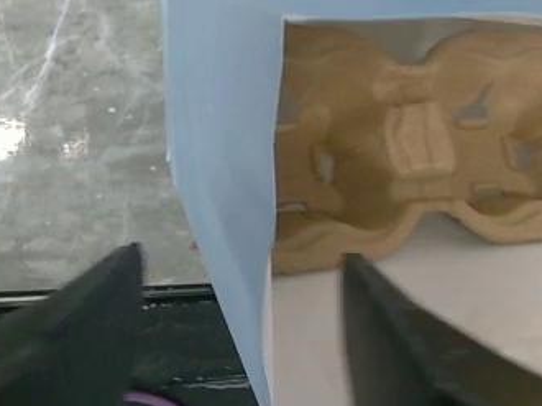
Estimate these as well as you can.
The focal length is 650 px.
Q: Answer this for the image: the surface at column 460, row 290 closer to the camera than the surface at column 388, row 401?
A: No.
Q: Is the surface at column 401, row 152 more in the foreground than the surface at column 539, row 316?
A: No.
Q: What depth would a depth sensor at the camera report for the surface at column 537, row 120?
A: 33.9 cm.
